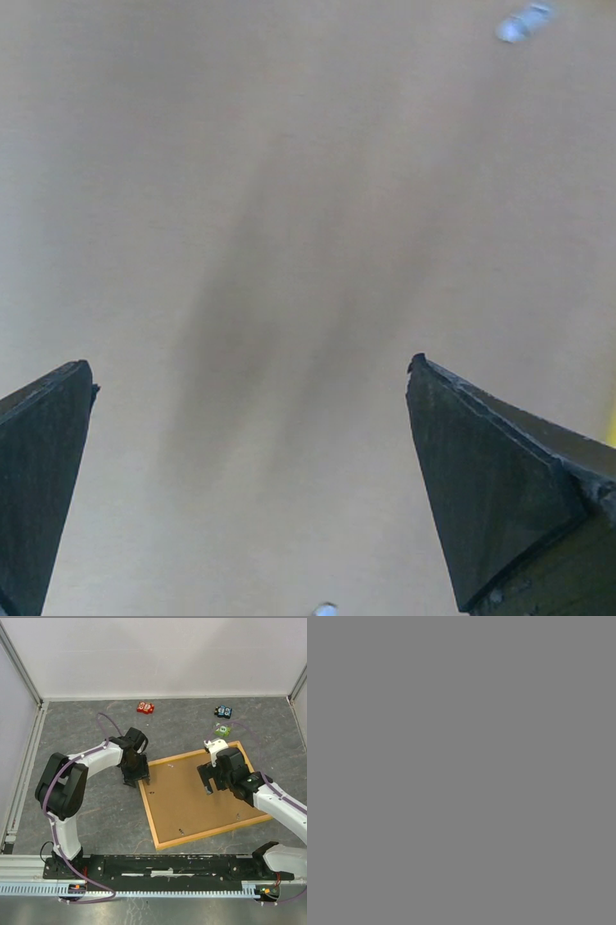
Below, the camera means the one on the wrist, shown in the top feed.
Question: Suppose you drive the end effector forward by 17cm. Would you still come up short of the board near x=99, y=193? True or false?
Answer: false

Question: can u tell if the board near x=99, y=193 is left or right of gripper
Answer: left

